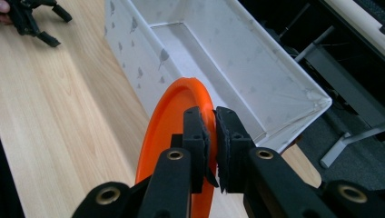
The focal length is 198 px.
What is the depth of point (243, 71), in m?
0.542
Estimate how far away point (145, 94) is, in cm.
41.9
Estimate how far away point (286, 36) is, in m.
2.104
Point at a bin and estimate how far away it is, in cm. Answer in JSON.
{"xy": [236, 58], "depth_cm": 54.6}
